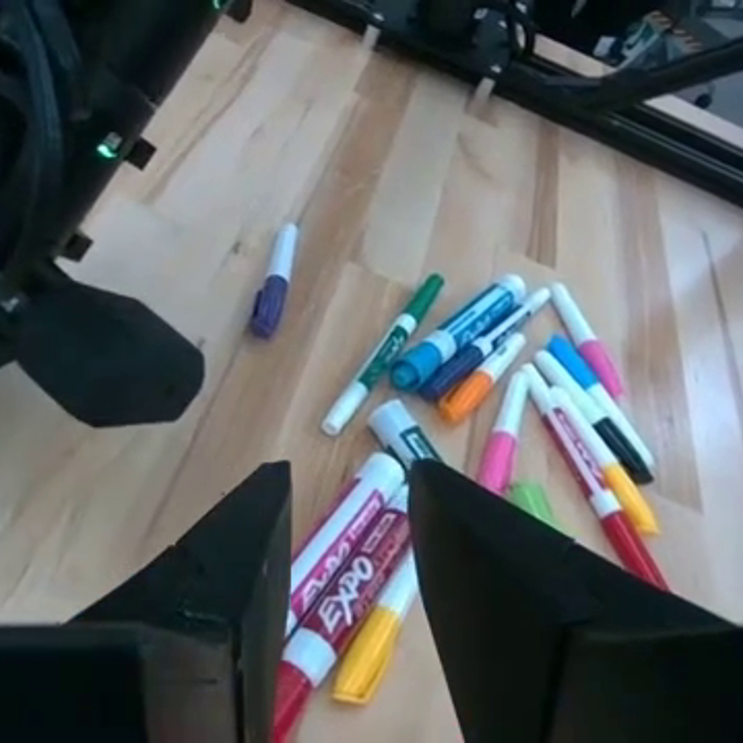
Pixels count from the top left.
Someone who gets it wrong says the green marker at pixel (407, 320) is on which side of the gripper in the camera view, right or left?
(A) left
(B) right
A
Hit the blue marker at pixel (490, 306) from its left side, as seen in the image: would it move toward the picture's middle?
(A) yes
(B) no
B
If you rotated the image a half turn, which side of the blue marker at pixel (490, 306) would the purple marker at pixel (265, 316) be on, right or left?
(A) right
(B) left
A
From the camera's view, which side of the purple marker at pixel (265, 316) should I push, right or left, to slide it away from the green marker at pixel (407, 320)?
(A) left
(B) right
B
